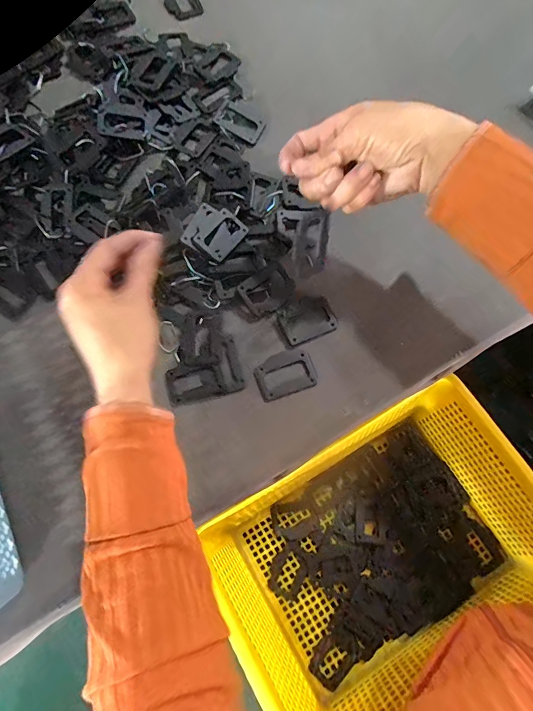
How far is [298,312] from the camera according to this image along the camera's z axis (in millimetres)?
370

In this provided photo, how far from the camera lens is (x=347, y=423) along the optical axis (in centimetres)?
35.1

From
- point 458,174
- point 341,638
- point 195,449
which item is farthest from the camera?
point 341,638

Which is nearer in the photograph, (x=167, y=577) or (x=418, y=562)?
(x=167, y=577)

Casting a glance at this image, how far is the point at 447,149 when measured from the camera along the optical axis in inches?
10.75

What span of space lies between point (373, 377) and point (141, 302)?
21.1cm

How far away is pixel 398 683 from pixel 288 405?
0.907 feet

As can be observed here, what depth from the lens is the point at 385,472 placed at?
1.515 feet

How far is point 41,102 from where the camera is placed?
45.7 cm

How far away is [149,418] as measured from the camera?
270 mm

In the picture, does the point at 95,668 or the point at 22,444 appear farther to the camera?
the point at 22,444

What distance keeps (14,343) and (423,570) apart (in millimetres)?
480

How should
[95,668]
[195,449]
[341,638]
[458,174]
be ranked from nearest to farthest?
[95,668]
[458,174]
[195,449]
[341,638]

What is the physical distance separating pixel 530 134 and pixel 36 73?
56.4cm

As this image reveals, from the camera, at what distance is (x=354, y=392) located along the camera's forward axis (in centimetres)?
35.8

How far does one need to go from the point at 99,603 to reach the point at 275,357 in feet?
0.736

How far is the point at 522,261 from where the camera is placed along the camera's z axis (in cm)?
26.9

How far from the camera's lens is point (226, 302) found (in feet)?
1.236

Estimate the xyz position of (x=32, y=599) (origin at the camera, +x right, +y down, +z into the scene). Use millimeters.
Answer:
(-188, 196, 318)

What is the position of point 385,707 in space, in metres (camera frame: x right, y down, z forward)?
(0.104, 0.309, 0.341)

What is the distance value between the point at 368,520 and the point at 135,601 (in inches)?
11.41

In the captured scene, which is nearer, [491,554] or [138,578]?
[138,578]

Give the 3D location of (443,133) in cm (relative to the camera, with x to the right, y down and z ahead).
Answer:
(11.8, -14.8, 27.0)
